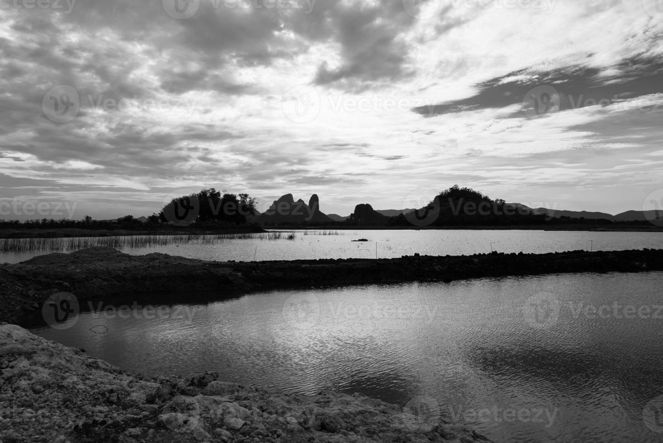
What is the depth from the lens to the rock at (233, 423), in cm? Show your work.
Edge pixels: (223, 421), (245, 423)
Physical size across the line of sight: about 24.1 cm
Size in the image = sqrt((245 - 223)^2 + (423 - 421)^2) = 22 px
Focal length: about 380 px
Distance = focal length * physical size / size in the image = 380 * 24.1 / 22 = 416.3 cm
